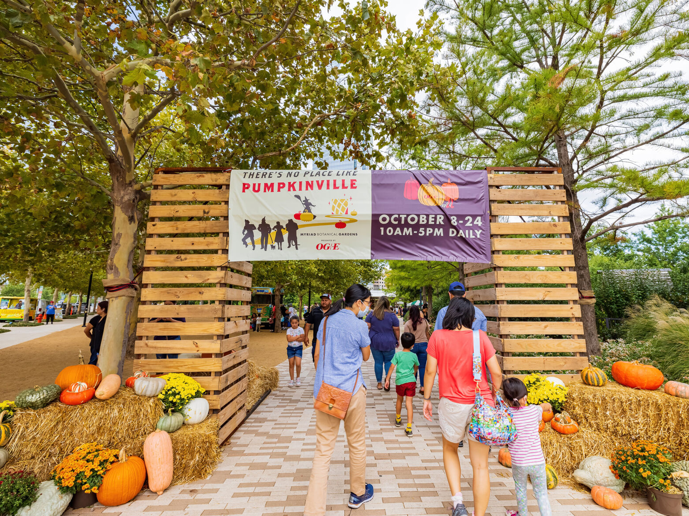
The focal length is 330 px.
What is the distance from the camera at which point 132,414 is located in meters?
3.92

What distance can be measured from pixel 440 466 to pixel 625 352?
5.43 m

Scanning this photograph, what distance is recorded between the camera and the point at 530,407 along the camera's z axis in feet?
9.20

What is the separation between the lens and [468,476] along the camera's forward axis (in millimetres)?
3751

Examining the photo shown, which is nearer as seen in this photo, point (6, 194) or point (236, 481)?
point (236, 481)

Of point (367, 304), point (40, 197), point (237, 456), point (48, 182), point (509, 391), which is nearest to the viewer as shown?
point (509, 391)

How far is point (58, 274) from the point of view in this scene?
19.4 metres

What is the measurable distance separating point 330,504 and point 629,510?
9.41 ft

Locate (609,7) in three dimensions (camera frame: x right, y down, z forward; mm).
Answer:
(4573, -4321, 5529)

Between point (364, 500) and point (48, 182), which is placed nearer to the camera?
point (364, 500)

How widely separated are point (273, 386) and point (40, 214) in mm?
5573

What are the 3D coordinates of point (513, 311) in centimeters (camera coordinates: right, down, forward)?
(242, 76, 466)

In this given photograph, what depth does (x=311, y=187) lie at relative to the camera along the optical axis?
202 inches

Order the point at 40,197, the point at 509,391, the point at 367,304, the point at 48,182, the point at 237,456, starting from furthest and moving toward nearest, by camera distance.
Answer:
the point at 40,197
the point at 48,182
the point at 237,456
the point at 367,304
the point at 509,391

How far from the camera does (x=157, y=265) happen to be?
492 cm

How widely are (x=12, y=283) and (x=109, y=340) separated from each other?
1071 inches

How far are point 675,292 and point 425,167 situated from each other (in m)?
9.08

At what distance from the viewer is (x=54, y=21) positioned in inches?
167

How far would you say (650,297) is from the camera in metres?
10.3

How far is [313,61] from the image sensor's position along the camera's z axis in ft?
23.8

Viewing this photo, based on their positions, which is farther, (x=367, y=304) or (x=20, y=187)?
(x=20, y=187)

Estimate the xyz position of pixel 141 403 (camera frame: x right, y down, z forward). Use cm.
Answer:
(-235, 170, 401)

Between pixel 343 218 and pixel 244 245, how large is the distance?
1.54 m
